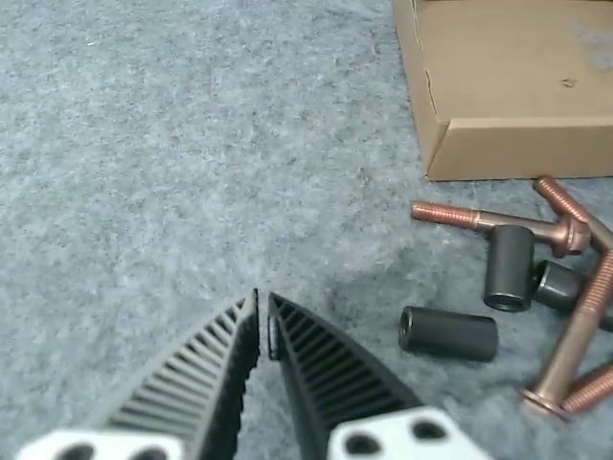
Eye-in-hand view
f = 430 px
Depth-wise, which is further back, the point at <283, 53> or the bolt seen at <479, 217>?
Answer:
the point at <283, 53>
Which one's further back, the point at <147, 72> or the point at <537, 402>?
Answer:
the point at <147, 72>
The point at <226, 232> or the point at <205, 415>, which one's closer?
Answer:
the point at <205, 415>
